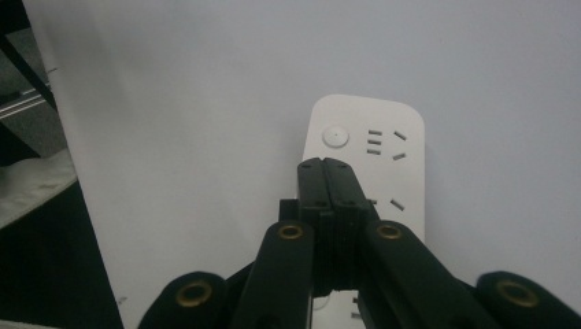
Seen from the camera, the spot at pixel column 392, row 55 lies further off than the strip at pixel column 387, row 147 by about 73 mm.
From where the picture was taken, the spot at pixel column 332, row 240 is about 75 mm away.
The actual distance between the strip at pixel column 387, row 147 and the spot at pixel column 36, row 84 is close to 410 mm.
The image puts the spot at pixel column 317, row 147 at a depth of 171 mm.
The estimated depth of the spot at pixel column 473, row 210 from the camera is 186 mm.
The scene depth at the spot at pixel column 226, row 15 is 265 mm.
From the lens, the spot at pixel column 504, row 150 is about 204 mm away.
